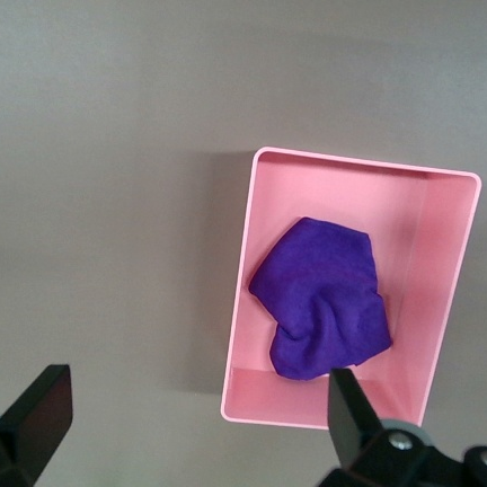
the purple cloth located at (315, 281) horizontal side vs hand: Right
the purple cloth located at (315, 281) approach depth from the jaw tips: 0.387 m
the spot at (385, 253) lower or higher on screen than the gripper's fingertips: Higher
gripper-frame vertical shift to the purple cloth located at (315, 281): 0.066 m down
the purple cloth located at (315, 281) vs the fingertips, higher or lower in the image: Higher
